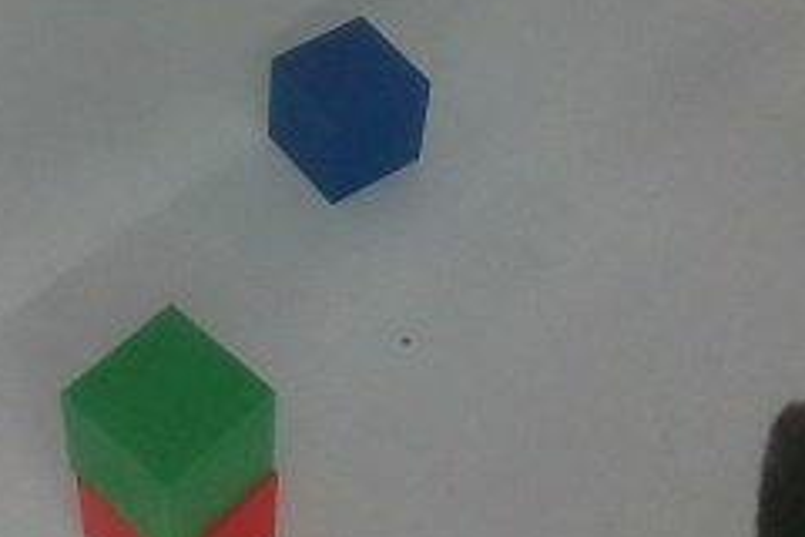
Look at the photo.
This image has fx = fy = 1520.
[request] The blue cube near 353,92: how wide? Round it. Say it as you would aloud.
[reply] seven centimetres
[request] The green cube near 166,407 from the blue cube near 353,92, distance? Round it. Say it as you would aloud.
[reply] twenty-two centimetres
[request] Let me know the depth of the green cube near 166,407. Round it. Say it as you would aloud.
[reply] forty-eight centimetres
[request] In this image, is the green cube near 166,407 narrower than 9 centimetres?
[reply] yes
